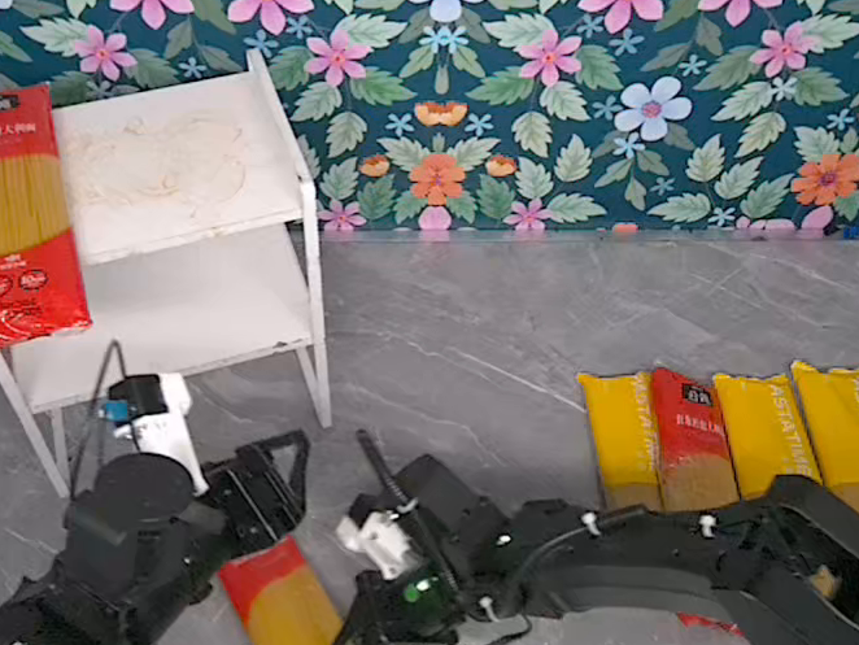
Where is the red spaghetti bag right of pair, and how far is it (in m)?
(21, 262), 0.721 m
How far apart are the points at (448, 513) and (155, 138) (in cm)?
42.0
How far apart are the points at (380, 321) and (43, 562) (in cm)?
45.8
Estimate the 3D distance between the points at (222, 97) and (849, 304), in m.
0.791
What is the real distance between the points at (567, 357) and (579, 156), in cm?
25.8
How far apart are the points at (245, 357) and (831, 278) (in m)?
0.752
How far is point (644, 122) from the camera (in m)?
1.138
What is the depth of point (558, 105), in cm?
112.0
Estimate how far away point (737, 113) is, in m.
1.123
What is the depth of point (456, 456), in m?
1.046
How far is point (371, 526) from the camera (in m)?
0.864
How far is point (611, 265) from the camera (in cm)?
120.9
